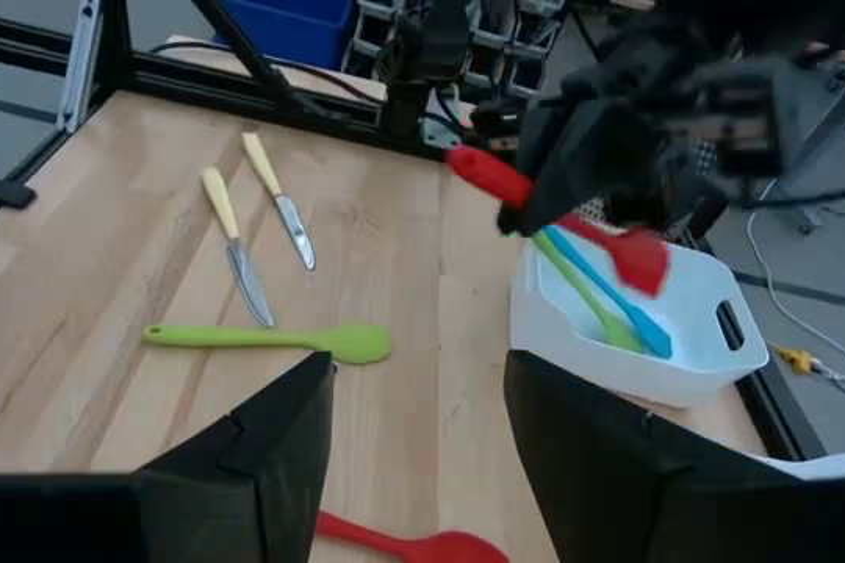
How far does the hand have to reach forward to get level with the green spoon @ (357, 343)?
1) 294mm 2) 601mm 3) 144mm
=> 1
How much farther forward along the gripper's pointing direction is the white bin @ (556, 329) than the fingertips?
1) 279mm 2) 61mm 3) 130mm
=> 1
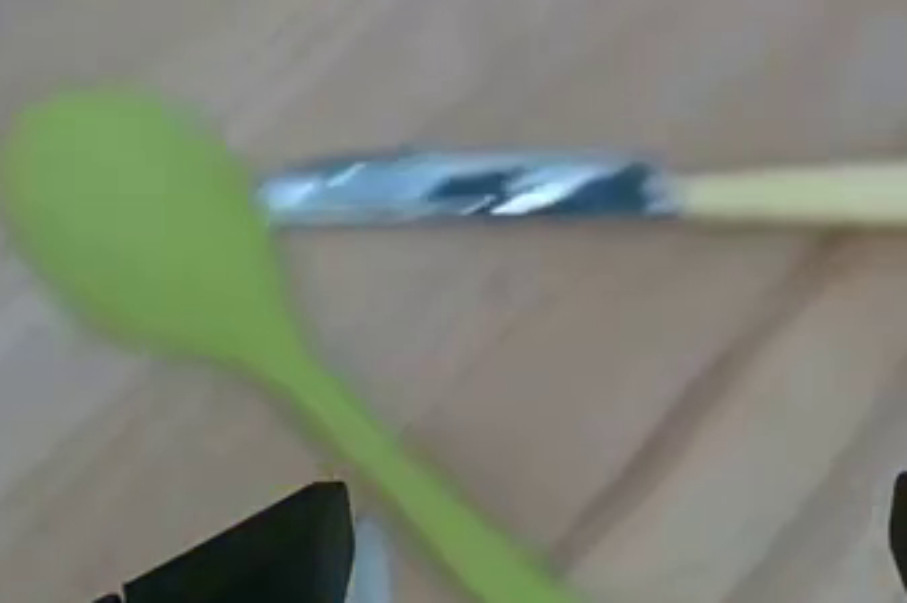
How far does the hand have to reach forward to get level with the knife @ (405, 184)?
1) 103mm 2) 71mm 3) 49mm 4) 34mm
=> 1
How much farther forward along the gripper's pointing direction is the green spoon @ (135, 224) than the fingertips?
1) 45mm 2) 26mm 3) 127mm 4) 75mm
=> 4
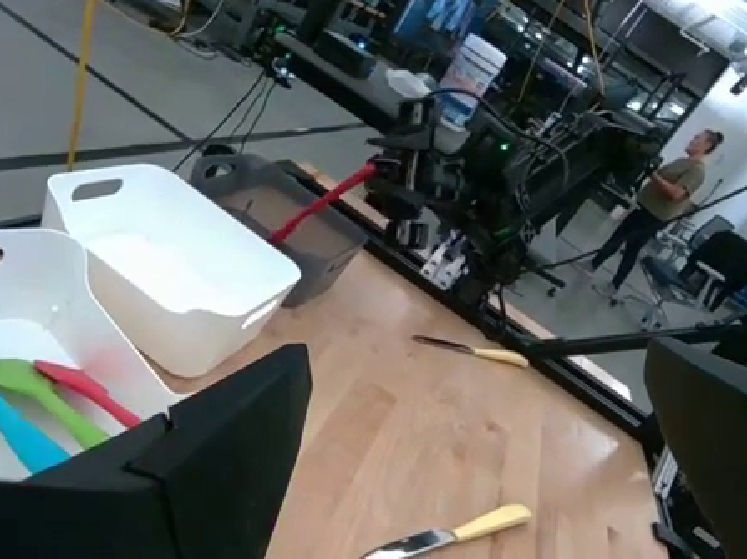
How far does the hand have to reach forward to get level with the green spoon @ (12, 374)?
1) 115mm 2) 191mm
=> 2
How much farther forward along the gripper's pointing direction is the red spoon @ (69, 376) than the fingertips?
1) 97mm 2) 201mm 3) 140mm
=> 2
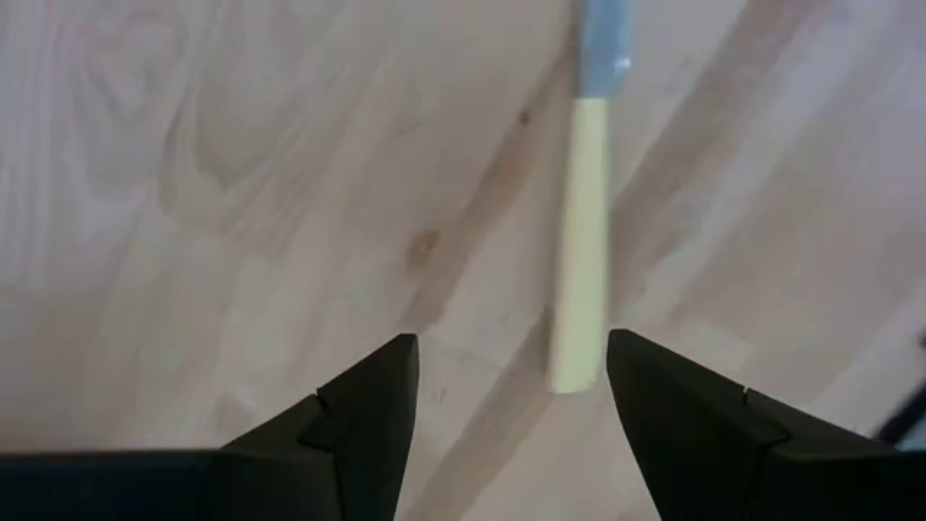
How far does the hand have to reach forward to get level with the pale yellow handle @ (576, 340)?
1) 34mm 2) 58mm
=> 2
